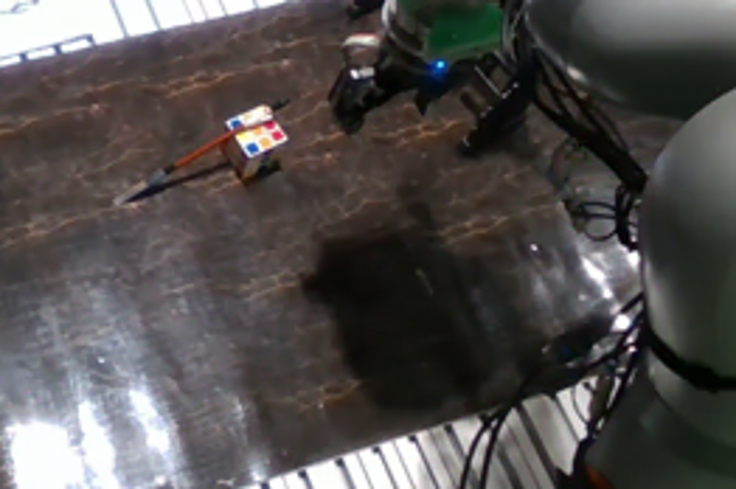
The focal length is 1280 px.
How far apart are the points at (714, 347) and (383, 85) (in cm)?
54.5
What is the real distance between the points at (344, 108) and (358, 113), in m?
0.025
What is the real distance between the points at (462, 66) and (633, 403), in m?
0.472
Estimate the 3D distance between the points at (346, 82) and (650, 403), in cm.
48.2
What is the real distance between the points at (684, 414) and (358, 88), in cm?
50.1
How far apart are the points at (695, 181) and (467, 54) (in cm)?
56.9
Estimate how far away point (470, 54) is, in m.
1.259
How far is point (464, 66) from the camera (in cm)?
126.8
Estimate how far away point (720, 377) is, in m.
0.797
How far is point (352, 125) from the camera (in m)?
1.307
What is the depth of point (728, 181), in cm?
70.4
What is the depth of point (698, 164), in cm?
71.8
